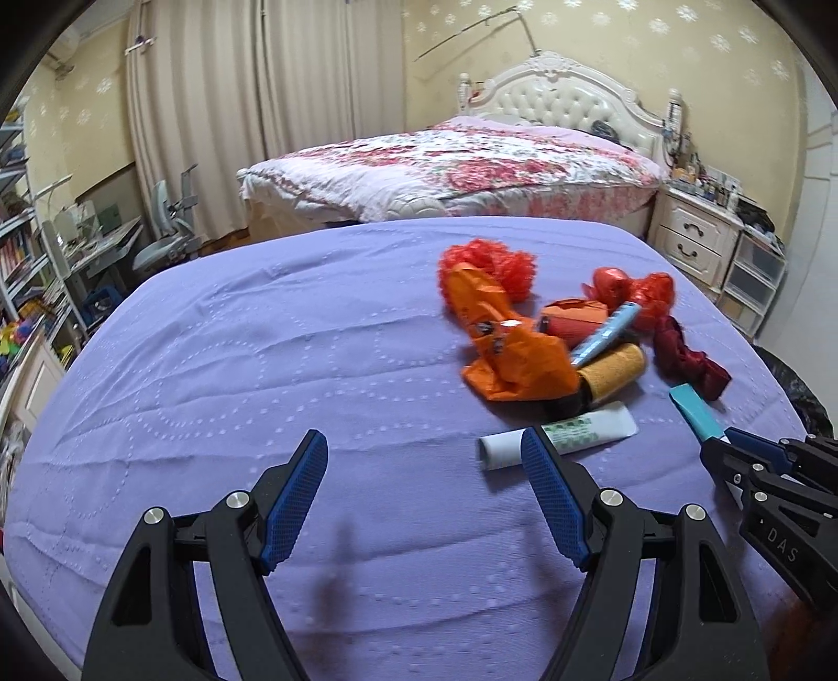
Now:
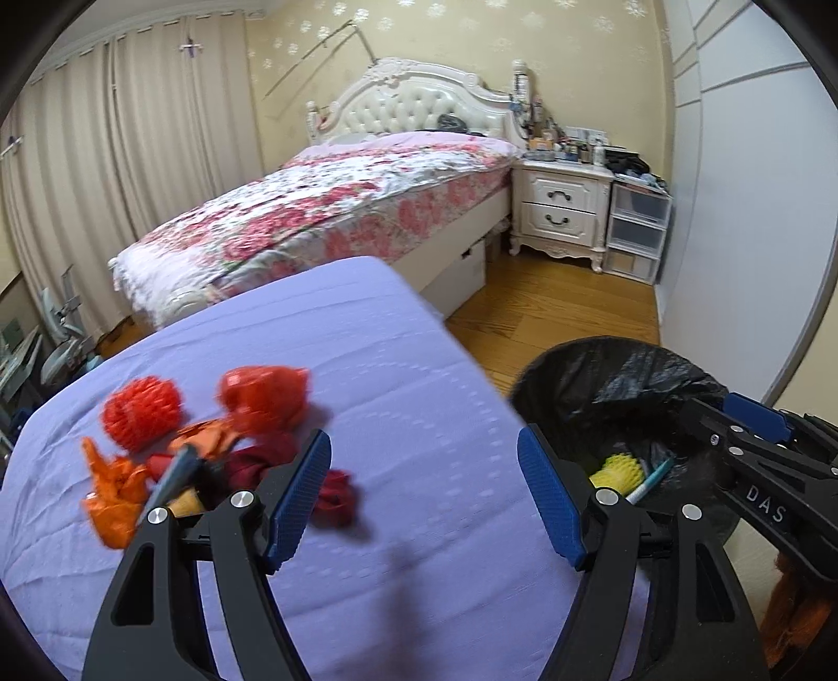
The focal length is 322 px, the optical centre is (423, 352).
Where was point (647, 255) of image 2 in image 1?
[754, 309]
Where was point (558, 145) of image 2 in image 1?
[699, 181]
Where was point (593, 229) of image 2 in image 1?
[715, 270]
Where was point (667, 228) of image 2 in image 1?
[777, 289]
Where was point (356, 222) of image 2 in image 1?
[552, 196]
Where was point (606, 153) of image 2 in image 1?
[739, 202]
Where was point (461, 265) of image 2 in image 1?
hidden
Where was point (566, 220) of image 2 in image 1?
[694, 254]
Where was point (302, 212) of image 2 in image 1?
[512, 171]
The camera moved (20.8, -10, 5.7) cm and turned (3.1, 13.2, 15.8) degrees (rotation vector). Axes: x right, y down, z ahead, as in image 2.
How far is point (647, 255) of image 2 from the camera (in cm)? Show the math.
Same point in image 1: (754, 309)
Lens distortion: too large to triangulate
Depth by eye ≈ 133.9 cm
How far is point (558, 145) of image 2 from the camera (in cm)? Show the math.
Same point in image 1: (699, 181)
Lens distortion: too large to triangulate
Depth by eye ≈ 142.5 cm
